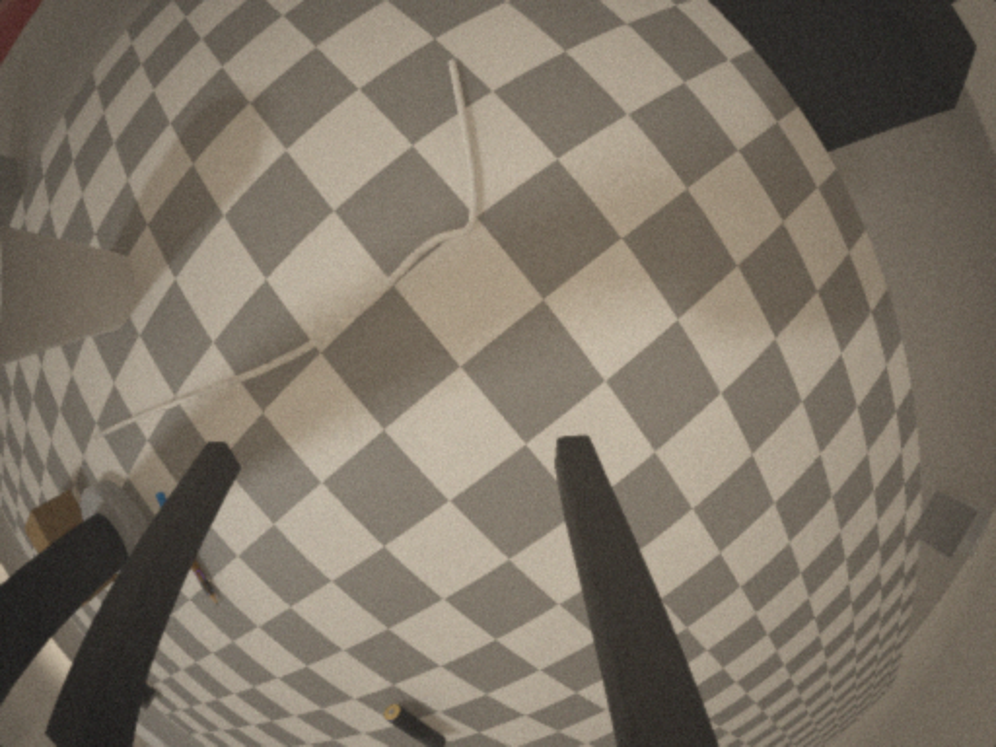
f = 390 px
hand lateral shift for the cup (millimeters): left by 191
point [296, 500] offset from gripper (L/R) (millimeters): left by 77
end effector tip to point [355, 312] distance (millimeters): 90
tool tip to the cup along axis (millimeters): 57
gap fingertips the battery (millimeters): 283
point [687, 537] left or right of hand: right
lens-to-point [296, 500] distance (millimeters): 193
